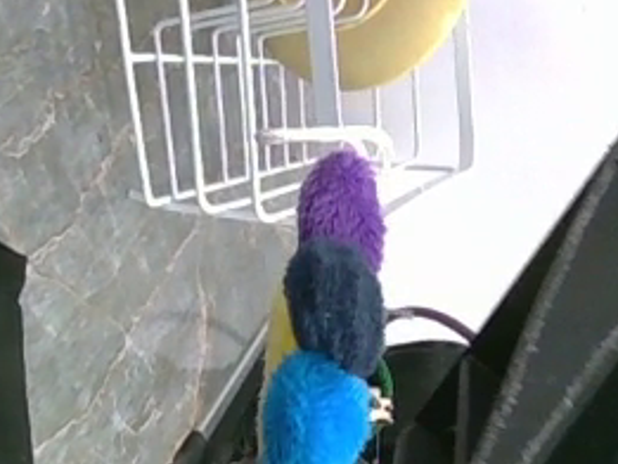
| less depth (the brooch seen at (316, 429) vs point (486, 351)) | The brooch seen at (316, 429) |
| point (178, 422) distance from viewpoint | 46.6 cm |
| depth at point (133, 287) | 43.3 cm |
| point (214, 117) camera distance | 51.4 cm |
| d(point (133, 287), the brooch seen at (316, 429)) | 34.1 cm |
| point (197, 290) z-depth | 49.6 cm |
